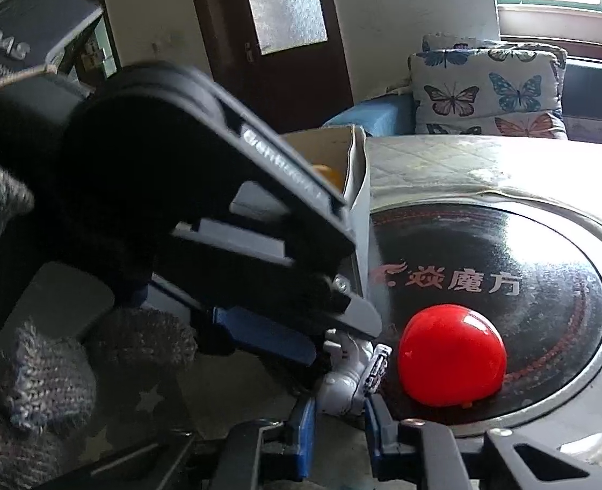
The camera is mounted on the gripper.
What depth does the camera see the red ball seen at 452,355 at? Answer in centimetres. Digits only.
16.0
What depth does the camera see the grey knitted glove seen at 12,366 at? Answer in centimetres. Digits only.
7.0
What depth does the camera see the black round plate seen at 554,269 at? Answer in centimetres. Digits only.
22.5
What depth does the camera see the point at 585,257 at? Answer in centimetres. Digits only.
22.9
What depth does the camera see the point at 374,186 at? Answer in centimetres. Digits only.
40.0
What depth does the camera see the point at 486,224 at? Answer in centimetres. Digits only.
29.4
